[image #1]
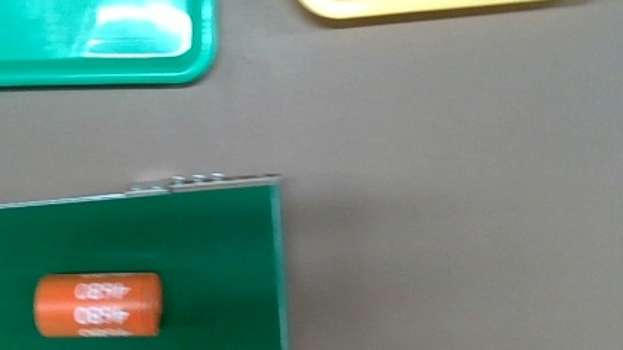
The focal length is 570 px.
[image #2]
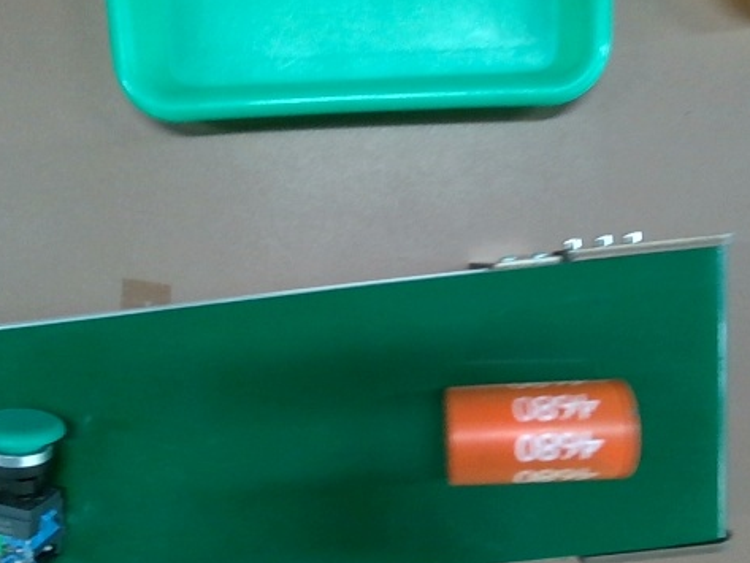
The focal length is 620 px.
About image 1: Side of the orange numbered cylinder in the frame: left.
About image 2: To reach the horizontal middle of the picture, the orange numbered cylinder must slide left.
